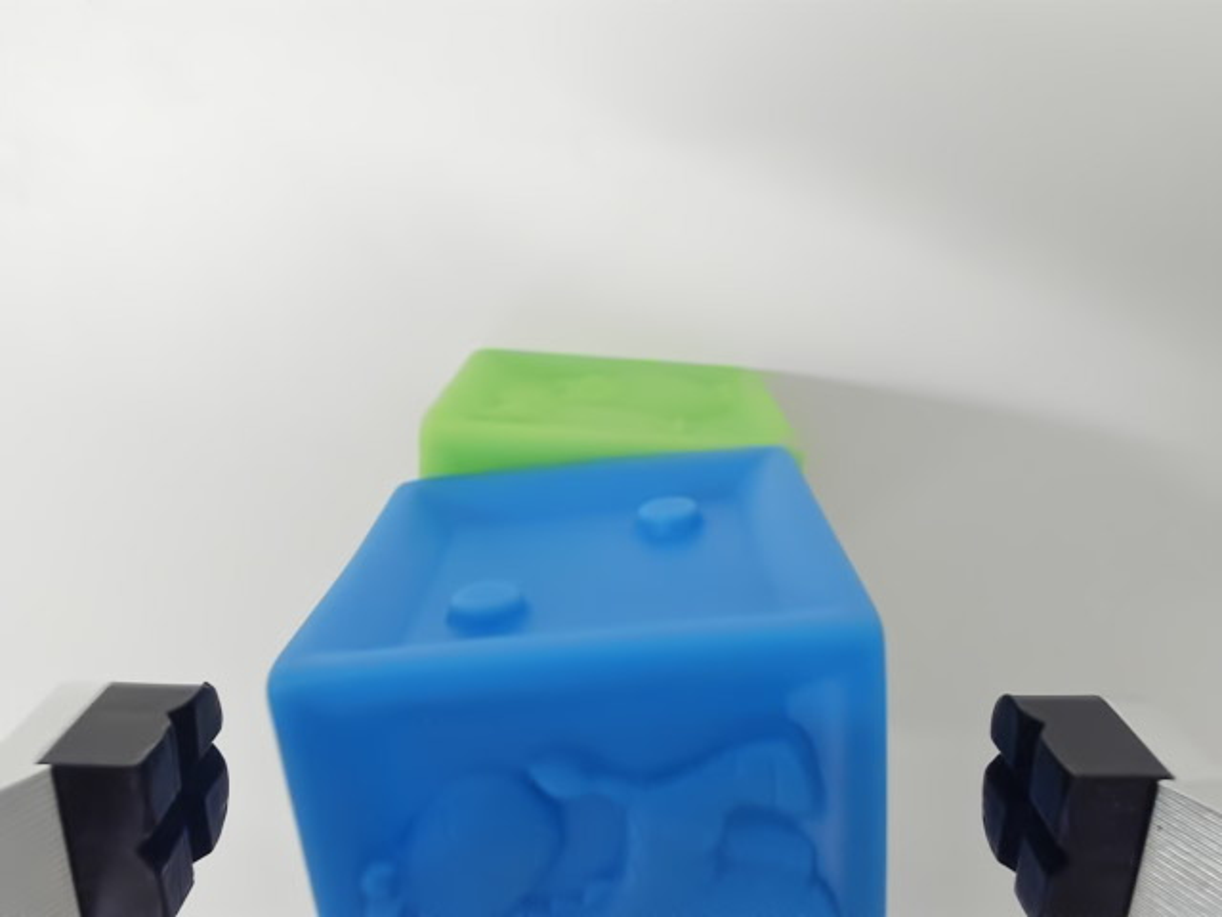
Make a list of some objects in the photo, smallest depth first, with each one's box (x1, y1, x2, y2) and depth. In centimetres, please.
blue rubber block: [271, 449, 886, 917], 8.6 cm
green rubber block: [420, 350, 798, 476], 14.2 cm

